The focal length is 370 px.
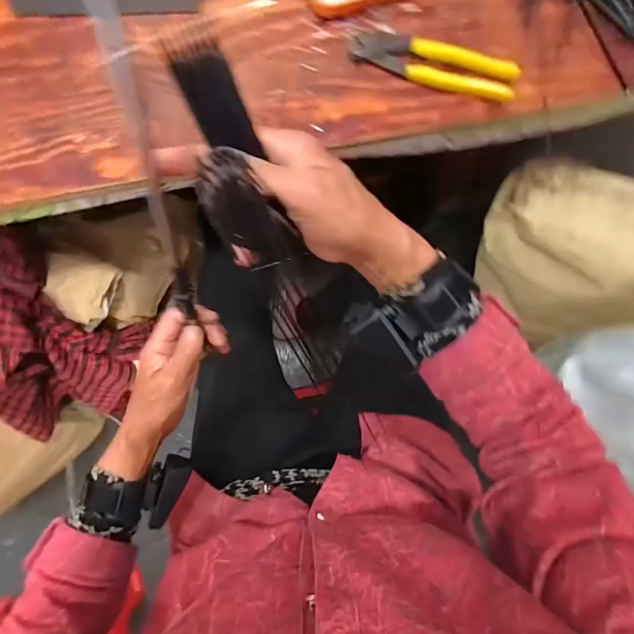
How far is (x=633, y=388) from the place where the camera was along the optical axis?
513 mm

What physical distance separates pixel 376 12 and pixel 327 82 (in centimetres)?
9.1

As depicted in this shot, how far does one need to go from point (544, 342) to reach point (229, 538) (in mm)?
687

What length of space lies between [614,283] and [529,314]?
184mm

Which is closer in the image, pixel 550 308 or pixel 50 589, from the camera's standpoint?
pixel 50 589

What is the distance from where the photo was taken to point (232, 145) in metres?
0.217

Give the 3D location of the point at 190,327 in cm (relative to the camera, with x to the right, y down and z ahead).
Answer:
(-12.7, 1.1, 37.4)

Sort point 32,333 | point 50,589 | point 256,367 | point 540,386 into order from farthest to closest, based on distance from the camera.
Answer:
point 32,333, point 256,367, point 50,589, point 540,386

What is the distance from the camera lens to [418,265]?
0.833 ft

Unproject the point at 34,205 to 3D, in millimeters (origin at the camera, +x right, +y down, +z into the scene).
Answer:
(-297, -117, 390)

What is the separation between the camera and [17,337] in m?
0.581

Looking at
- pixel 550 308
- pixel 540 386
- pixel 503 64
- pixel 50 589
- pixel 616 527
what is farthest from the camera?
pixel 550 308

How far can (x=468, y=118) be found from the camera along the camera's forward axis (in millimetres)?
376

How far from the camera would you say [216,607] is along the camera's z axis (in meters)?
0.250

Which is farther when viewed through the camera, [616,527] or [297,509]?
[297,509]

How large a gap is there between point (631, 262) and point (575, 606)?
1.720 ft

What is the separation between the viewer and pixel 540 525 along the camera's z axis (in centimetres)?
23.4

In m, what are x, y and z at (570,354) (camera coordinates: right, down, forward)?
(0.421, 0.062, 0.617)

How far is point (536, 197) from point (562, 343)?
0.298 m

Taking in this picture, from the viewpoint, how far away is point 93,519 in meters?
0.338

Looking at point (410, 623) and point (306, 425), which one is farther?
point (306, 425)

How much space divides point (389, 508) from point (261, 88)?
44.3cm

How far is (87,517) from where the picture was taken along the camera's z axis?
1.112 ft
